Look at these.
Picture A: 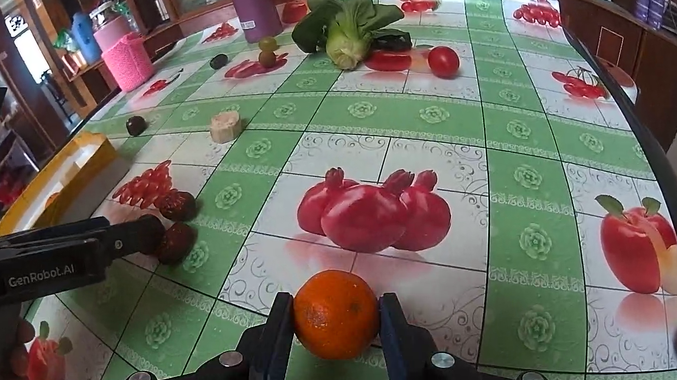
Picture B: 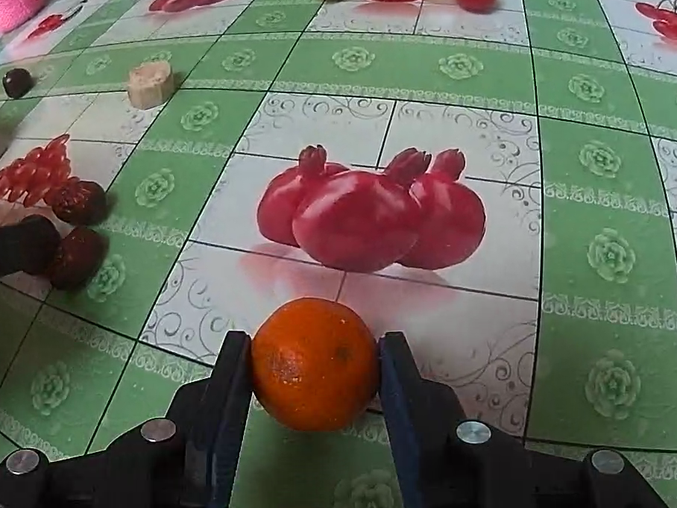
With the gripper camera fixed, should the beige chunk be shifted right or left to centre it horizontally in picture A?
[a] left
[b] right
b
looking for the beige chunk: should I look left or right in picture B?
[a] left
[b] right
a
